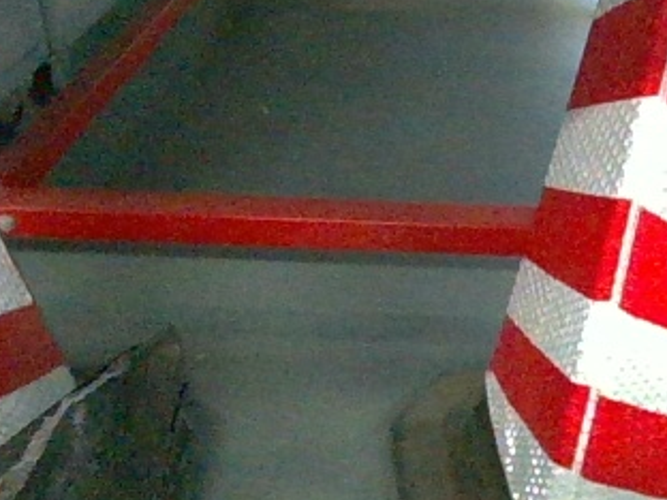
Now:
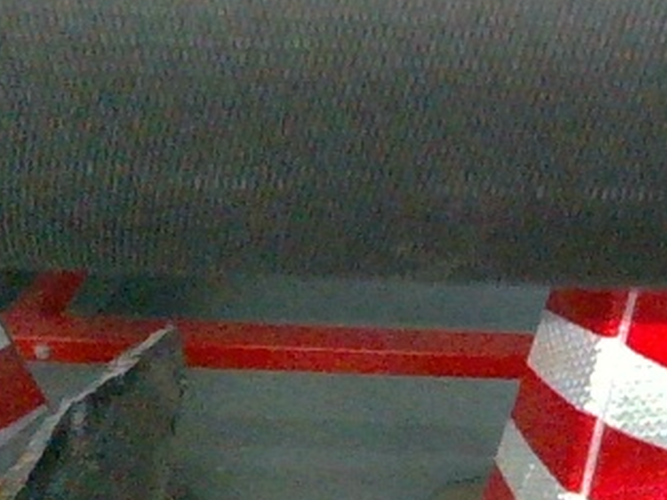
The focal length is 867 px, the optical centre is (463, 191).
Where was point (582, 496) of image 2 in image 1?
[613, 304]
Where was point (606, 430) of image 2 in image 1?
[642, 216]
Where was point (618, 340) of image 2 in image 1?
[659, 98]
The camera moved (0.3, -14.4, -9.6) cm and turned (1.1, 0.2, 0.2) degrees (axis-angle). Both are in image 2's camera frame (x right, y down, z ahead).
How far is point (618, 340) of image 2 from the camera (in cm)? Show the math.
Same point in image 1: (659, 98)
Lens distortion: small
With the camera's turn undone = (659, 98) rotated by (-1.1, -0.2, -0.2) degrees = (655, 114)
Disparity in y = 114 - 340 = -226 px
Pixels from centre = 114 - 191 = -77 px
Depth = (focal length * move down - pixels from centre * move ahead) / disparity = (867 * (-14.4) - (-77) * (-9.6)) / (-226) = (-12484.8 - 739.2) / (-226) = -13224 / (-226) = 58.5 cm
